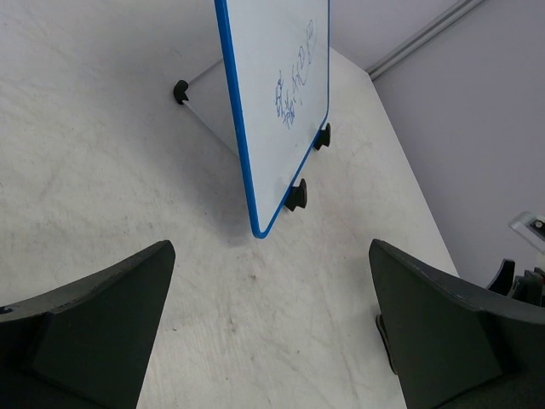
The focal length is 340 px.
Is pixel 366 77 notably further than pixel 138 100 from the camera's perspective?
Yes

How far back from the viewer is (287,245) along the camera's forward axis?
0.349m

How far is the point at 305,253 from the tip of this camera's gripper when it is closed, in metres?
0.221

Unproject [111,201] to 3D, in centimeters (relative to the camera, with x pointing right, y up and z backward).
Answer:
(-11.5, 0.6, -23.4)

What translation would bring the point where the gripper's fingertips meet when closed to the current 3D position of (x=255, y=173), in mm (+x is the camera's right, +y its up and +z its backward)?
(-14, 45, -104)

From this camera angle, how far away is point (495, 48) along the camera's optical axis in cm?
73.9

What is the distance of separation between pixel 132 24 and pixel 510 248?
31.37 inches

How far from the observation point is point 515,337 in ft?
0.197

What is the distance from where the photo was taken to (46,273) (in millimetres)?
189

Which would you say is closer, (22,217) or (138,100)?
(22,217)

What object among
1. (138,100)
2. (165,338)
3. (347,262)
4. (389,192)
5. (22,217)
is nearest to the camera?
(22,217)

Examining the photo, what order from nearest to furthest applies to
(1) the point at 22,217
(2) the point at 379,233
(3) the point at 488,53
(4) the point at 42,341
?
(4) the point at 42,341 → (1) the point at 22,217 → (2) the point at 379,233 → (3) the point at 488,53

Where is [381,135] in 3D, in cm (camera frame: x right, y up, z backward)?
(23.2, 16.2, -73.3)

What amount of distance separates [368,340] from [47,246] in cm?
33.1

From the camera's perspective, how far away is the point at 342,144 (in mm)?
563

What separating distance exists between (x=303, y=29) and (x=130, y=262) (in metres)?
0.303

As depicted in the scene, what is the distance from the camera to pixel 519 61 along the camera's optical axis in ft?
2.329

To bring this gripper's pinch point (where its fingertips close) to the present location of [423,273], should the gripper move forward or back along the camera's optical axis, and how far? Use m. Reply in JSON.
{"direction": "back", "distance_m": 0.047}

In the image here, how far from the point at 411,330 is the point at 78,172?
0.224m

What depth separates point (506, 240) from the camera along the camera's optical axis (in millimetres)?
715

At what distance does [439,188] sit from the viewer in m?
0.807

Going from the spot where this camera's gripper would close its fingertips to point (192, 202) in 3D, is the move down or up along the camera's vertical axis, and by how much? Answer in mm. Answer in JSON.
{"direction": "up", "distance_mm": 23}

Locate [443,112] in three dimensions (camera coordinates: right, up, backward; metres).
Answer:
(0.410, 0.238, -0.809)

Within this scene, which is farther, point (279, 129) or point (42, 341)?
point (279, 129)

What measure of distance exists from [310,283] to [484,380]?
0.285 m

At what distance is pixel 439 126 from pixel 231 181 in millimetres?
679

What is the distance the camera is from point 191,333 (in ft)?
0.772
